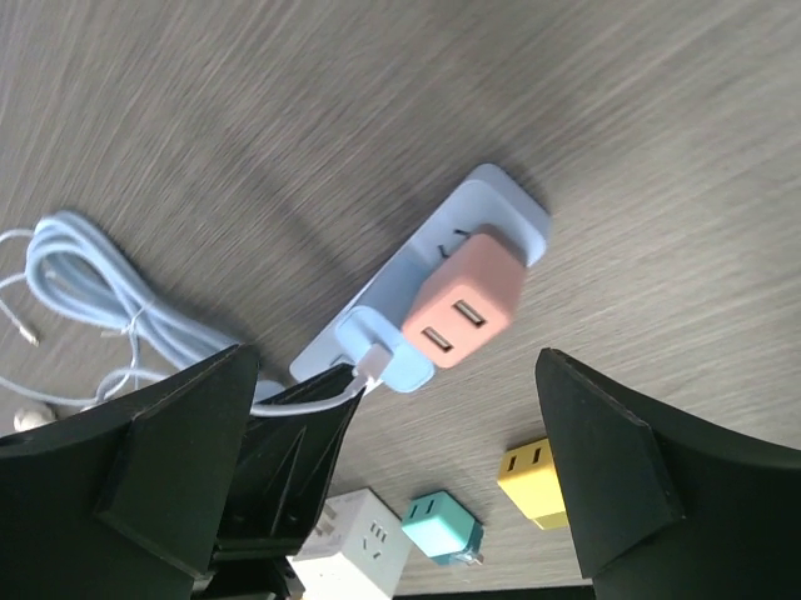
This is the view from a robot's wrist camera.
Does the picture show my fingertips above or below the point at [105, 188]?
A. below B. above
A
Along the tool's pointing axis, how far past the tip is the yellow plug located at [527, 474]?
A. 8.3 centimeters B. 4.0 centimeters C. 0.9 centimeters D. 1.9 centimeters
D
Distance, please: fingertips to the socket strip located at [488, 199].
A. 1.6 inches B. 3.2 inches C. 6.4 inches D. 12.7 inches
B
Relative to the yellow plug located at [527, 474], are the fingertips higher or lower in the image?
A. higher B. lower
A
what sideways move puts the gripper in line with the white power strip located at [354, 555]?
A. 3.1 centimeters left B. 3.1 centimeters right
A
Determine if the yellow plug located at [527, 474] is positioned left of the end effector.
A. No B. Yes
A
